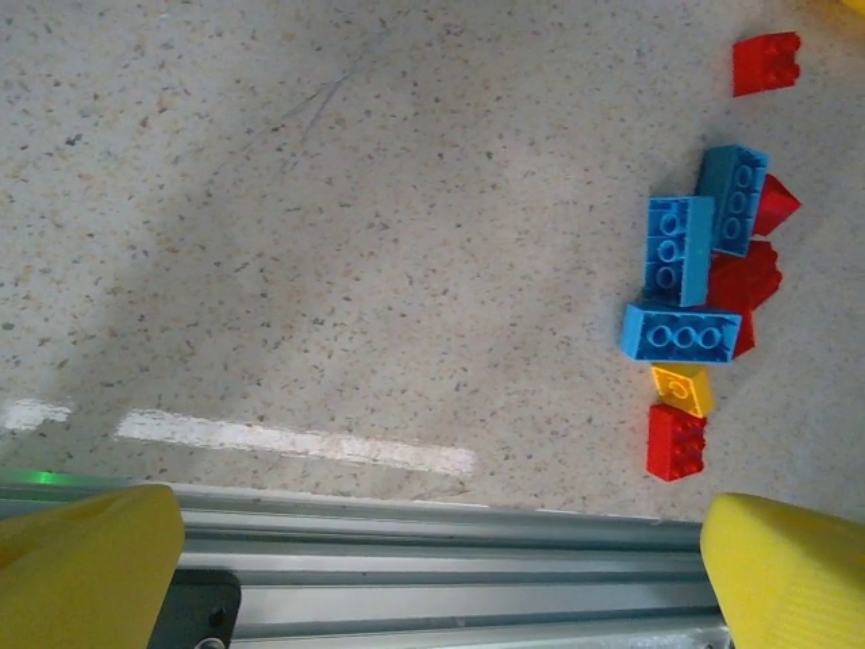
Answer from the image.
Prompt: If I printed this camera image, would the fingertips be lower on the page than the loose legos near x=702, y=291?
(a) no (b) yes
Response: (b) yes

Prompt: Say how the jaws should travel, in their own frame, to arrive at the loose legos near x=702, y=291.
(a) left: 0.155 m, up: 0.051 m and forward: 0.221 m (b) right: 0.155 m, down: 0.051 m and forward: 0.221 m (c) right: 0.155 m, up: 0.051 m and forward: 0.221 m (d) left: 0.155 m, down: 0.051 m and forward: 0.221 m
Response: (b) right: 0.155 m, down: 0.051 m and forward: 0.221 m

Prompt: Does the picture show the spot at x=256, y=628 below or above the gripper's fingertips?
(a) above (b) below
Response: (b) below

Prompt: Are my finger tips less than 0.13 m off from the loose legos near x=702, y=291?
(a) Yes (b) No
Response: (b) No

